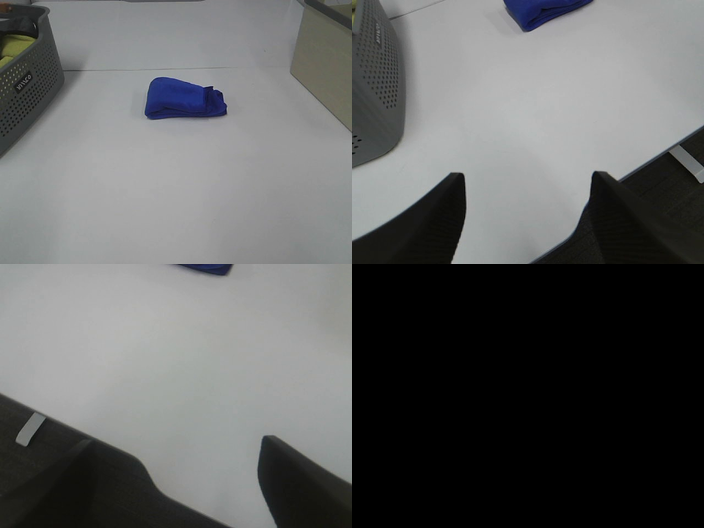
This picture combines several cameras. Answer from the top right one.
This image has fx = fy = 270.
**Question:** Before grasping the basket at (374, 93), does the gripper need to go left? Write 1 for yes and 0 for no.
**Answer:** 1

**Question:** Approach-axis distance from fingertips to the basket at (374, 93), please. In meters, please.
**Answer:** 0.254 m

